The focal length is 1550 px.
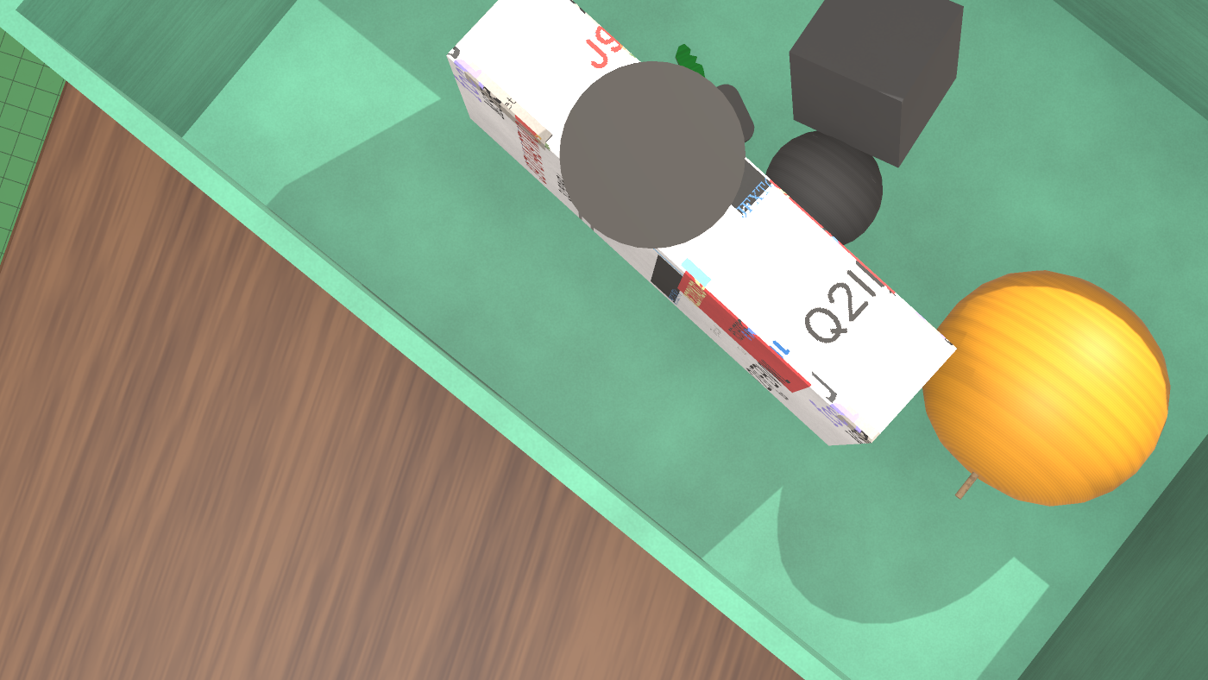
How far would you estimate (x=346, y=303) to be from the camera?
0.41 m

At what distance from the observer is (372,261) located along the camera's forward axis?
581 mm

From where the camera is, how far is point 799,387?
506 mm

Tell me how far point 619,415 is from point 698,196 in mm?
137

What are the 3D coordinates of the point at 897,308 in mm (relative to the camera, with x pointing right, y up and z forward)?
(92, 10, 487)

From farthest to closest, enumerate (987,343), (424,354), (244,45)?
1. (244,45)
2. (987,343)
3. (424,354)

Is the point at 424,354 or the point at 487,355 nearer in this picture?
the point at 424,354

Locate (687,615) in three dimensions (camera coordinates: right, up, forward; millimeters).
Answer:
(31, -102, 575)

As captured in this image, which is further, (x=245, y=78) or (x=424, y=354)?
(x=245, y=78)

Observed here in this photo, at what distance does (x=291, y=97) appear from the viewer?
0.59 meters

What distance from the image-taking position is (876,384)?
48.5 centimetres

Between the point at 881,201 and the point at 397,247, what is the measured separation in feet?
0.60

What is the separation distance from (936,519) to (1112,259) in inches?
4.64

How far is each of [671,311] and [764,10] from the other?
4.71 inches

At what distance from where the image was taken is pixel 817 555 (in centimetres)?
57.3

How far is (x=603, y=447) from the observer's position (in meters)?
0.58

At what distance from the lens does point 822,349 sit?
486 millimetres
